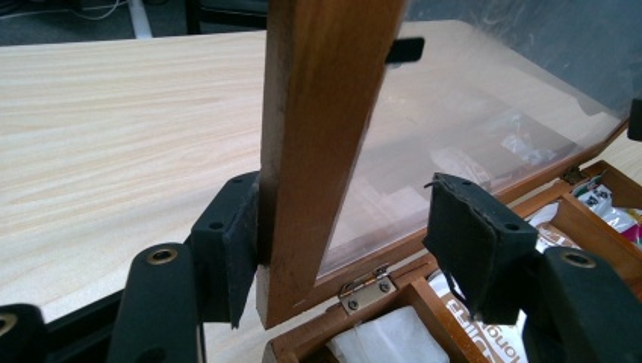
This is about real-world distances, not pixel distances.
Input: dist pixel (x=153, y=68) to pixel (x=636, y=254)? Tell me briefly.
Output: It's about 14.3 inches.
Input: Is pixel (x=239, y=62) at a shallower depth than pixel (x=194, y=136)? Write 1 for yes and 0 for no.
Output: 0
Input: From where this photo was taken, how far away is pixel (x=153, y=68)? Tell me briefly.
Output: Depth: 11.3 inches.
Input: I'd like the distance from the camera to pixel (x=402, y=265). Tell me briefly.
Output: Roughly 5.6 inches from the viewpoint.
Input: Camera-to-pixel (x=636, y=254) range? Tell me briefly.
Output: It's 6.8 inches away.
Input: If I'm looking through this camera, how far away is pixel (x=105, y=135)? Tell me briefly.
Output: Somewhere near 8.9 inches.
Input: I want to know how far pixel (x=112, y=195) is from the camera. Tell me briefly.
Output: It's roughly 7.7 inches from the lens.
Input: How far is pixel (x=194, y=136) from pixel (x=112, y=195)? Tell me briefly.
Output: Close to 2.8 inches.
